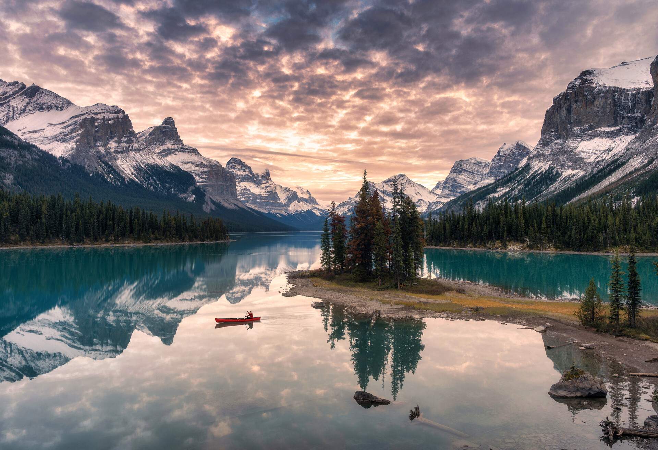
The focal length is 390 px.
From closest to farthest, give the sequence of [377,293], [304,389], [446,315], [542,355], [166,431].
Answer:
[166,431], [304,389], [542,355], [446,315], [377,293]

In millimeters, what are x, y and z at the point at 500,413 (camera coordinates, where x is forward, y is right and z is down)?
(22469, 10022, 11001)

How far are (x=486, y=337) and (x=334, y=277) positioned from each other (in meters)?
43.1

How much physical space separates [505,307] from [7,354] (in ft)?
179

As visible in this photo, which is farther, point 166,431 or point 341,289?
point 341,289

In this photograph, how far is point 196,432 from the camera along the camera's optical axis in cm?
2064

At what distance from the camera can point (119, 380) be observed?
2817cm

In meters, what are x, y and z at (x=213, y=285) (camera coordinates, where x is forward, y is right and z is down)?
(76.50, -22.96, 12.08)

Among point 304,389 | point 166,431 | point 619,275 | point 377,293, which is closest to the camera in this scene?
point 166,431

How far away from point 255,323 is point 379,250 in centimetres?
2774

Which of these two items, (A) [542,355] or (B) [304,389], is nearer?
(B) [304,389]

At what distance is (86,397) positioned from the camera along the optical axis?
25.2m

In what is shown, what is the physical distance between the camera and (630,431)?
19188 mm

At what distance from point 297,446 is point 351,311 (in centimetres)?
3094

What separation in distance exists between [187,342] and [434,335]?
2438 centimetres

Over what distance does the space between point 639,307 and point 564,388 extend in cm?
2909

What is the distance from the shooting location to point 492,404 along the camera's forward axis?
23.6 m

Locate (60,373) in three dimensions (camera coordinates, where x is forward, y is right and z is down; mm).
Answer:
(29453, -20551, 11330)

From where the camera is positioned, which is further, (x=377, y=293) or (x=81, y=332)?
(x=377, y=293)

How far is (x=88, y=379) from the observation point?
2823 cm

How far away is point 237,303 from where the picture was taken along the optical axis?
58.3m

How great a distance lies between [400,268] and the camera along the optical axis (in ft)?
216

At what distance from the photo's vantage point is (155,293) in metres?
67.7
